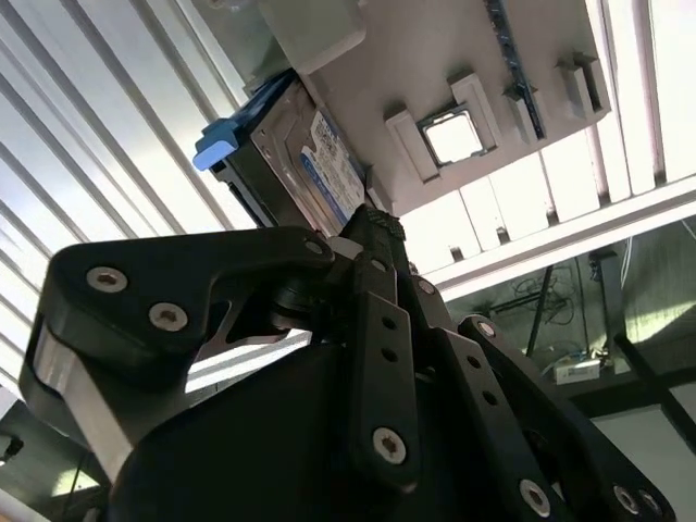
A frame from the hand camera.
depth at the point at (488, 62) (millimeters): 274
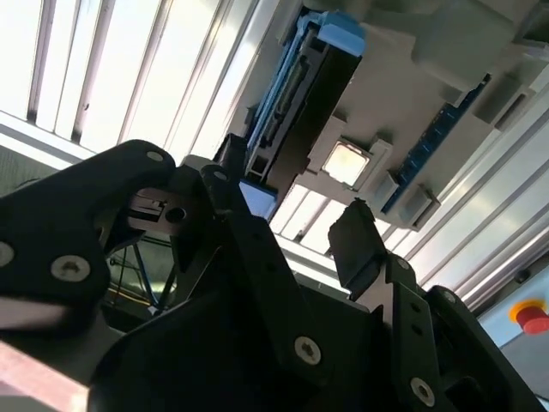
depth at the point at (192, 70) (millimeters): 282
